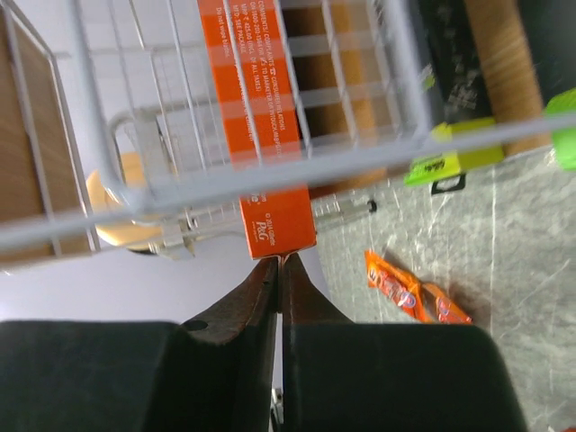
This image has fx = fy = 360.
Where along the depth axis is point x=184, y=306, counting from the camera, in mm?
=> In this image, the depth of point x=184, y=306 is roughly 964 millimetres.
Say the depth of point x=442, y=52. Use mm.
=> The depth of point x=442, y=52 is 331 millimetres.
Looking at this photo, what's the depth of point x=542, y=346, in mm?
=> Point x=542, y=346 has a depth from the camera of 368 millimetres.
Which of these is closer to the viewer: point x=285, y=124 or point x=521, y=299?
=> Between point x=285, y=124 and point x=521, y=299, the one more in the foreground is point x=285, y=124.
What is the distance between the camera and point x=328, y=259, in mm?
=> Seen from the camera, point x=328, y=259 lies at a depth of 976 millimetres.
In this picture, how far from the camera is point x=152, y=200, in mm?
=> In this image, the depth of point x=152, y=200 is roughly 74 millimetres.
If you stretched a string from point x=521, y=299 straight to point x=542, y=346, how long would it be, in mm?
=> The segment joining point x=521, y=299 and point x=542, y=346 has a length of 50 millimetres.
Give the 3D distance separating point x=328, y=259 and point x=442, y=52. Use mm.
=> distance from point x=328, y=259 to point x=442, y=52 is roughly 703 millimetres
